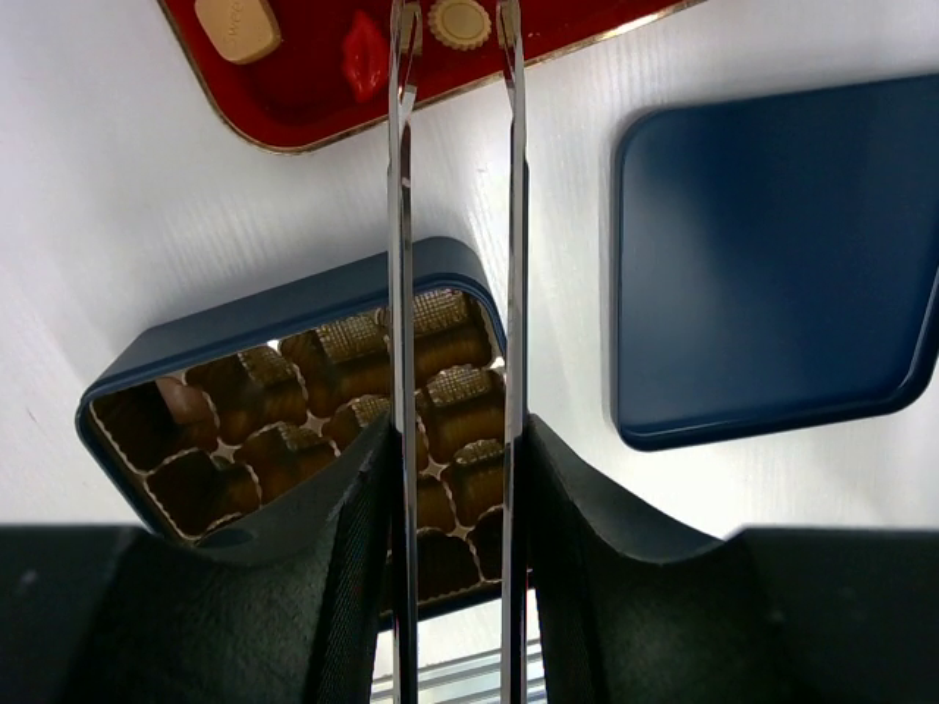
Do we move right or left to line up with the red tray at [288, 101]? Left!
